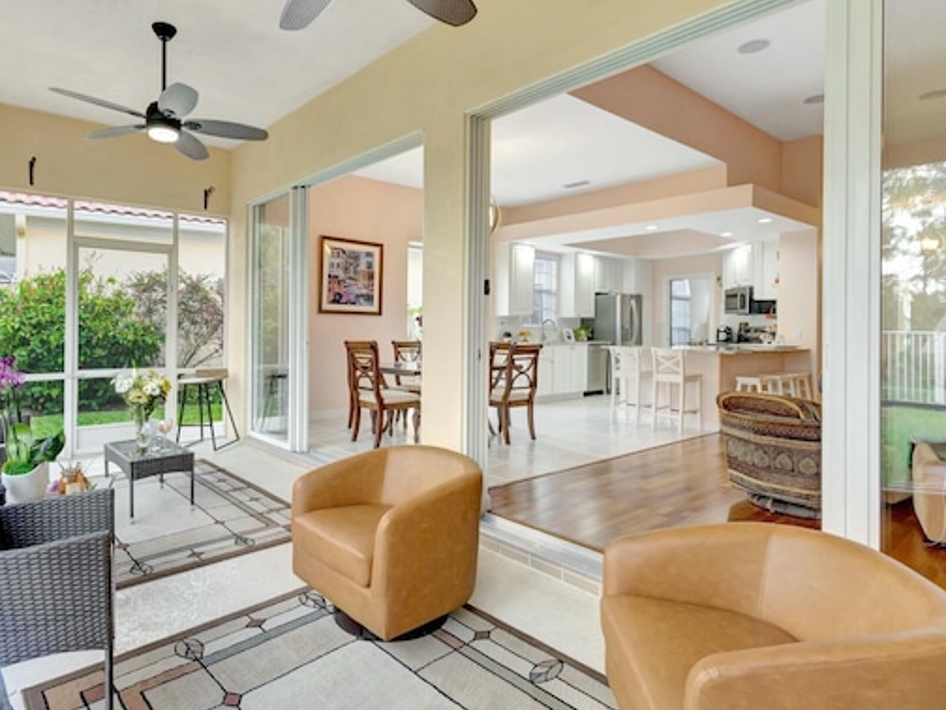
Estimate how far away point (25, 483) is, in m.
2.488
